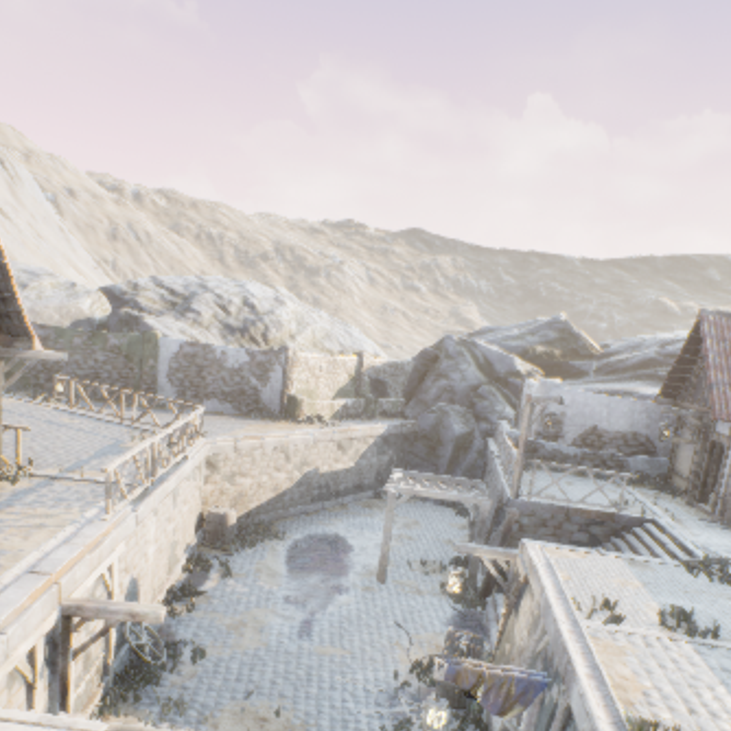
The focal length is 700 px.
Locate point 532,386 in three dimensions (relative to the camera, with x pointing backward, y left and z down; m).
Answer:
(-29.64, -6.99, 1.11)

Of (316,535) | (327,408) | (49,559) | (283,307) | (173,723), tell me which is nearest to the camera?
(49,559)

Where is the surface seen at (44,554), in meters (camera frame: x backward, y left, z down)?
(-10.91, 5.20, 3.11)

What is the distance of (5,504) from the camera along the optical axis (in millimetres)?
13522

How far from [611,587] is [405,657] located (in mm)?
5494

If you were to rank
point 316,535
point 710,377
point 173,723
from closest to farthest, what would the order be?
point 173,723 → point 710,377 → point 316,535

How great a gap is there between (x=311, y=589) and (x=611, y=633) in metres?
10.9

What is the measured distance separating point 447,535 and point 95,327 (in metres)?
20.0

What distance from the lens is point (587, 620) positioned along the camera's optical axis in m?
10.8

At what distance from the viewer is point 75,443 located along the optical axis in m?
20.6

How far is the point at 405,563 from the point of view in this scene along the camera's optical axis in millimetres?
23043

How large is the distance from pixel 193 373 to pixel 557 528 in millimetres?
18082

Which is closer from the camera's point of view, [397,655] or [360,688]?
[360,688]

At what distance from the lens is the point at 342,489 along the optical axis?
30.5 m

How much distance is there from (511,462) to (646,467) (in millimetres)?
6523

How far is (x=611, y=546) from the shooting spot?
1936 centimetres

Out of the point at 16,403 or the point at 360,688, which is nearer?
the point at 360,688

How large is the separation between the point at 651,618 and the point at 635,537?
8.16 meters

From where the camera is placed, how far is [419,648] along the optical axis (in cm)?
1633

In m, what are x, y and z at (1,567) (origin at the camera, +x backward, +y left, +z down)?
(-10.18, 5.54, 3.11)

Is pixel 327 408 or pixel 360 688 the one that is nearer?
pixel 360 688

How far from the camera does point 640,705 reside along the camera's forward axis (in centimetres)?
808

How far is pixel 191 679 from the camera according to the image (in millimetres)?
13562
